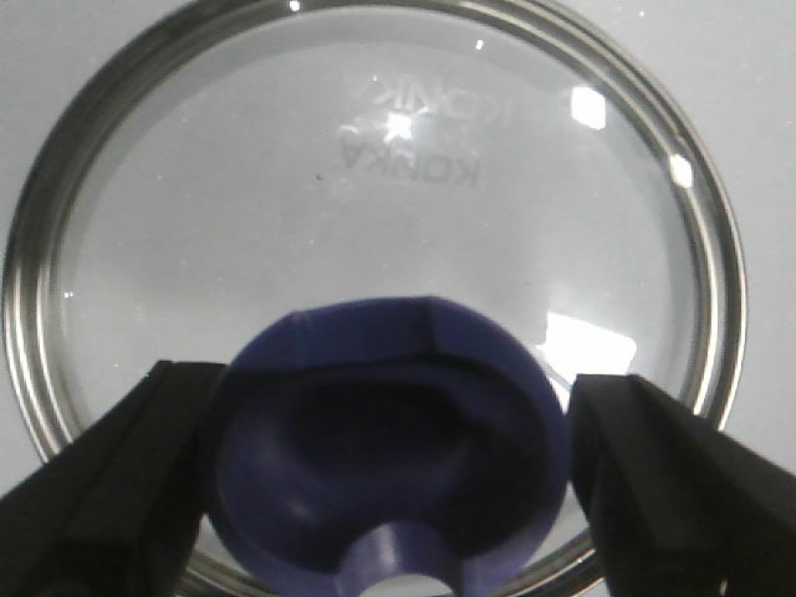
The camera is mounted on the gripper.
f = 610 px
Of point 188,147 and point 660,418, point 188,147 is lower.
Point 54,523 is three inches above the table.
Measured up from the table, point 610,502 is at three inches.
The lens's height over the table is six inches.
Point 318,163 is zero inches above the table.
